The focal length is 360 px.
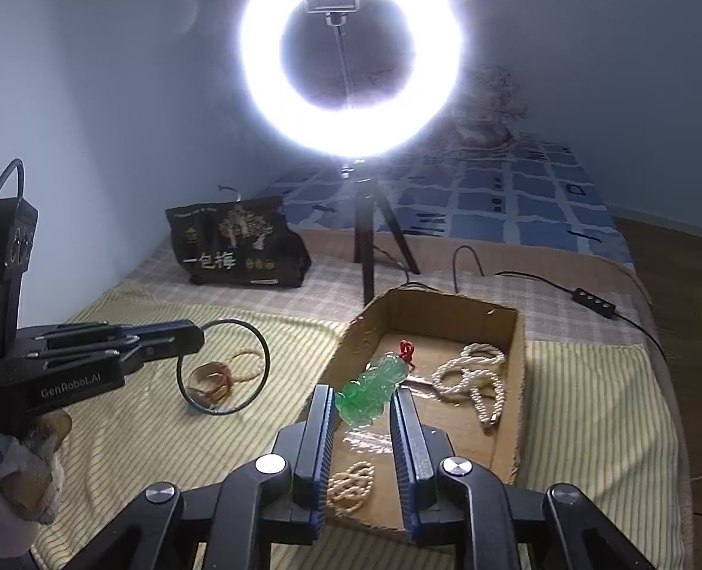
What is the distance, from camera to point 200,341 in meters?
0.212

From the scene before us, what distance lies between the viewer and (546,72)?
1175 millimetres

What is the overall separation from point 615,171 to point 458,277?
138.7cm

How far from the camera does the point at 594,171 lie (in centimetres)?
132.5

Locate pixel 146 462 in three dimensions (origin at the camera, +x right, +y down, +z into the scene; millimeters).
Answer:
(-229, 194, 320)

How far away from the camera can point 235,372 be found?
1.397 ft

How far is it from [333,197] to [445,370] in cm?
63.5

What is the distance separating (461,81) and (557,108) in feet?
2.126

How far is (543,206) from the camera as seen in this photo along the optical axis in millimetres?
763

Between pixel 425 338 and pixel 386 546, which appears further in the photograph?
pixel 425 338

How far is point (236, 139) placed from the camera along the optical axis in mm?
954

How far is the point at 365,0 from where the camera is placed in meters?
0.308

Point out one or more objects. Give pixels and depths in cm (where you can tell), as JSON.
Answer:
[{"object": "small beaded bracelet", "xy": [352, 484]}, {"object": "thin dark bangle", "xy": [224, 366]}, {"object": "green jade pendant", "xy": [369, 389], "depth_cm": 12.5}]

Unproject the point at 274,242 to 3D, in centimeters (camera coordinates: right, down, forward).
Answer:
(-11.4, -6.4, 53.2)

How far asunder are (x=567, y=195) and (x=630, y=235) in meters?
0.767

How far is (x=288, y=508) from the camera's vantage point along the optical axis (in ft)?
0.210

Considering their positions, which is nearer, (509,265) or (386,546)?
(386,546)

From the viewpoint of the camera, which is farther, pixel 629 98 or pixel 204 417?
pixel 629 98
